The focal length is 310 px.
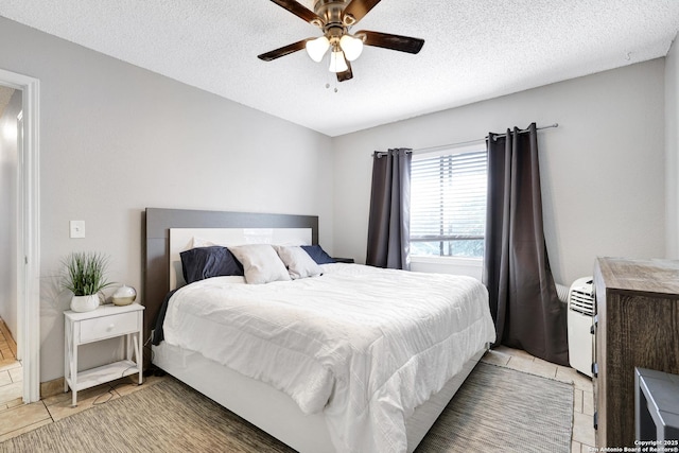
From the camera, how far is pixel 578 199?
283 centimetres

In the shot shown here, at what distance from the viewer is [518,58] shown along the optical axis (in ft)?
8.24

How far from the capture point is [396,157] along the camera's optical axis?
12.7 ft

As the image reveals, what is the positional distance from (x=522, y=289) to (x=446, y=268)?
835 mm

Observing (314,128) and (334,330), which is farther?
(314,128)

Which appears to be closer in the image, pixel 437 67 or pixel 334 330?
pixel 334 330

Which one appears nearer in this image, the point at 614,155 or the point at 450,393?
the point at 450,393

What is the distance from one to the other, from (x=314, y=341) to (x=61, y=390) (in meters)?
2.12

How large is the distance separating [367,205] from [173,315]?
2730mm

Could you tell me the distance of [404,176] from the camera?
151 inches

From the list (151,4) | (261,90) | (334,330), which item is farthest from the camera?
(261,90)

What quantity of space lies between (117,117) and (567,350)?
428 cm

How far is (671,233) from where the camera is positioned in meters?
2.31

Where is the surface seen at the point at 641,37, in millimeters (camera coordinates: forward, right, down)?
(2232, 2166, -1355)

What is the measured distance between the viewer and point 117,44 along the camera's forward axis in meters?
2.30

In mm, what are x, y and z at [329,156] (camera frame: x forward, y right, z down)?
(4633, -150, -1043)

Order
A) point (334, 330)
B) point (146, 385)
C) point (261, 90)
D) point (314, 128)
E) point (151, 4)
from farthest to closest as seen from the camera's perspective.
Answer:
point (314, 128), point (261, 90), point (146, 385), point (151, 4), point (334, 330)

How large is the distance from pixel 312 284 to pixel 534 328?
2.14 m

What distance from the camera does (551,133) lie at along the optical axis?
2.97m

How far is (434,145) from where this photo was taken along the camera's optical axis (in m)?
3.69

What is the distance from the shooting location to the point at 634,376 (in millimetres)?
692

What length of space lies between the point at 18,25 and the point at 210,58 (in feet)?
3.87

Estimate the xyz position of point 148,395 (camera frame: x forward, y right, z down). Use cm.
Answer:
(222, -137, 121)
